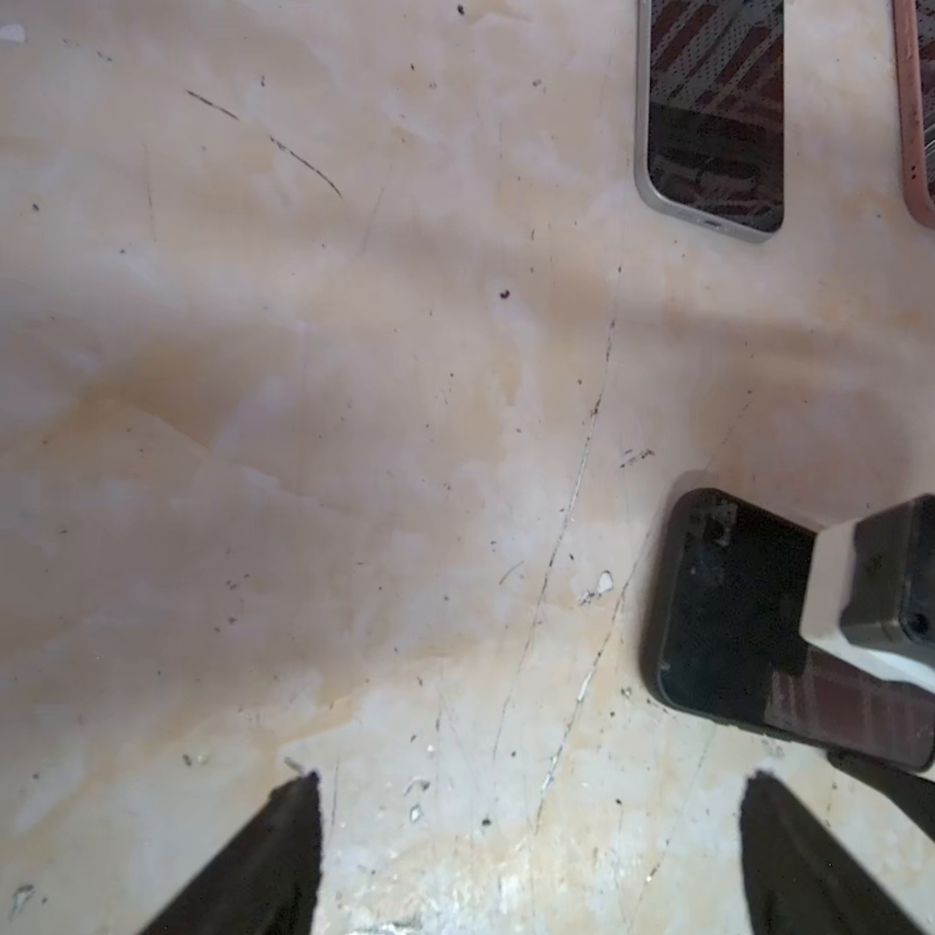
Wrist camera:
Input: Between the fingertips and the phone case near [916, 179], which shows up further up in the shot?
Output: The phone case near [916, 179].
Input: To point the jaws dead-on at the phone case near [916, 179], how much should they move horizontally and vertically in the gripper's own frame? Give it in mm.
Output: Right by 196 millimeters and up by 78 millimeters.
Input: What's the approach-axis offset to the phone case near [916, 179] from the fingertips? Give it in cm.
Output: 26.4 centimeters.
